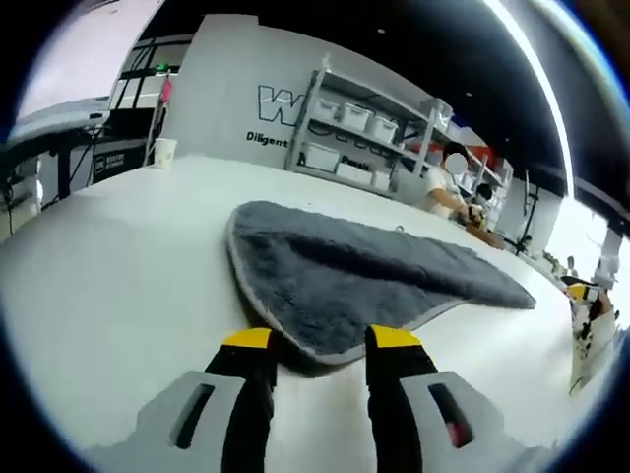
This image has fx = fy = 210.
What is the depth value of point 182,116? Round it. 1.8 m
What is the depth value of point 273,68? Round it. 1.9 m
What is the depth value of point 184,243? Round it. 0.2 m
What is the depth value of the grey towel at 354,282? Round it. 0.2 m
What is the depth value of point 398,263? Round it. 0.2 m
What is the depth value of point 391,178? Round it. 2.9 m
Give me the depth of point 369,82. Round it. 2.3 m
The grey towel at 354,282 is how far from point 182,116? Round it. 2.8 m
